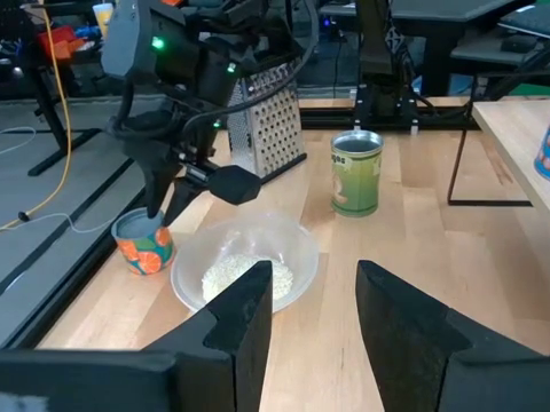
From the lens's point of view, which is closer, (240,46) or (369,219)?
(240,46)

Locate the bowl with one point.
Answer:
(246,269)

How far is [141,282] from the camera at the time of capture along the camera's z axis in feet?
1.472

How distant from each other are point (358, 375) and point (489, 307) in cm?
15.7

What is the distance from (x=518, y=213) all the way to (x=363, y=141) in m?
0.224

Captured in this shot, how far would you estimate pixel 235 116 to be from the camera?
1.853 feet

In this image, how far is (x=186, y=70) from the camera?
36.1cm

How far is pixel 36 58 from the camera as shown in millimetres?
2083

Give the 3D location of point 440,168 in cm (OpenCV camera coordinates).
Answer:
(26.5, -5.9, 58.9)

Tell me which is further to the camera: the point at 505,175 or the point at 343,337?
the point at 505,175

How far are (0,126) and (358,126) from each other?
13.107ft

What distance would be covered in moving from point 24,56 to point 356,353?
2.418m

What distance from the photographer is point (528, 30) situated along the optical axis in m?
0.821

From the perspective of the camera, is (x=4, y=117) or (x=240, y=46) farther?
(x=4, y=117)

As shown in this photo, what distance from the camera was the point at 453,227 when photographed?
1.549ft

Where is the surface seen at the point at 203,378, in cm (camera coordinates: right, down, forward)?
(-0.8, 2.0, 4.3)

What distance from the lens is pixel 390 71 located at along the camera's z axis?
64.4 cm

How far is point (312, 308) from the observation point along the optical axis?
1.277 feet
